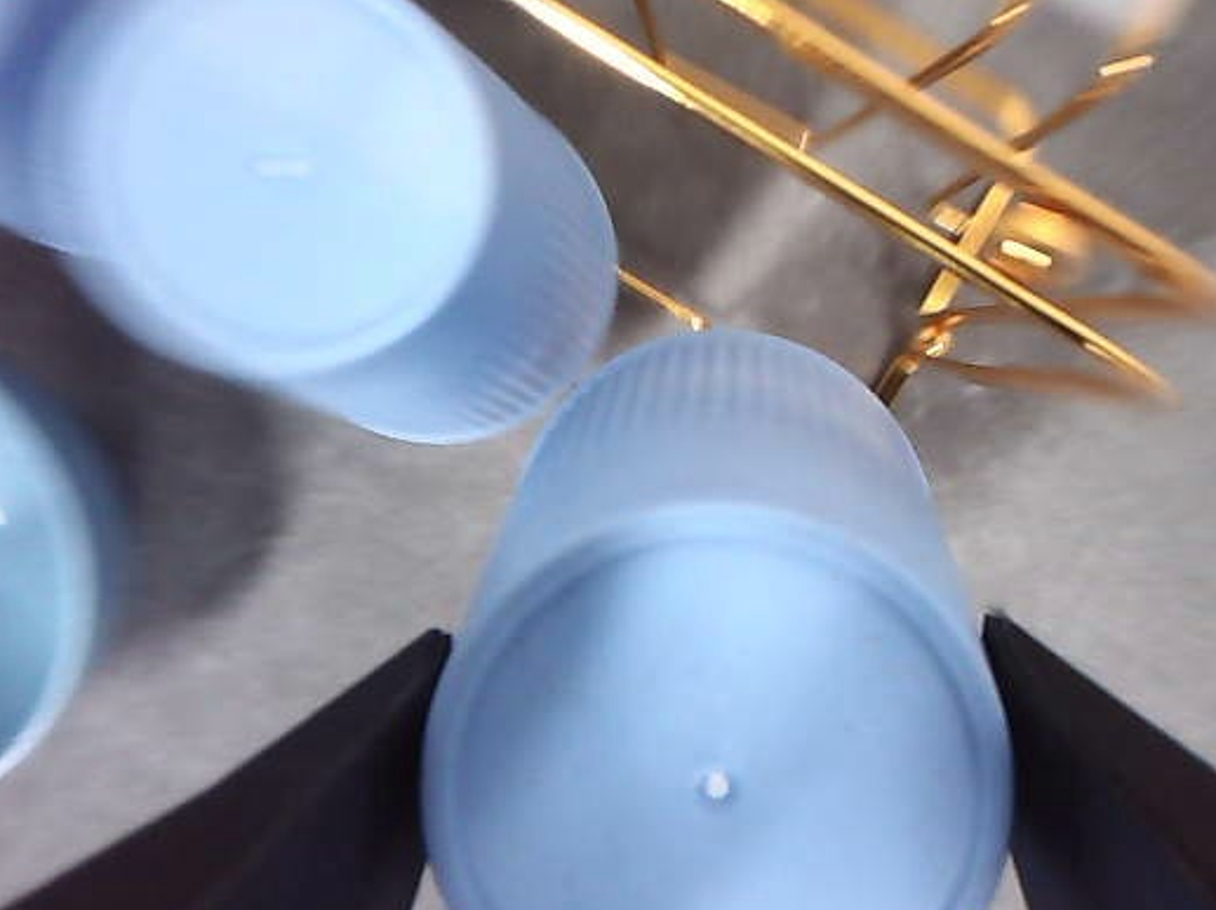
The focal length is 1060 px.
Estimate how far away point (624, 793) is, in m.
0.10
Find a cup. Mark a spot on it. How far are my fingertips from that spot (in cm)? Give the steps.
Where the fingertips would meet: at (721, 662), depth ≈ 12.3 cm
Cup: at (718, 751), depth ≈ 9.8 cm
Forward = object depth - fingertip depth = 9.8 - 12.3 = -2.5 cm
Right of the fingertips ≈ 0.0 cm
Down from the fingertips ≈ 0.2 cm
Distance = √(forward² + right² + down²) = √((-2.5)² + 0.0² + 0.2²) = 2.5 cm
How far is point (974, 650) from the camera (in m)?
0.10
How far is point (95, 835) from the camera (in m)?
0.31
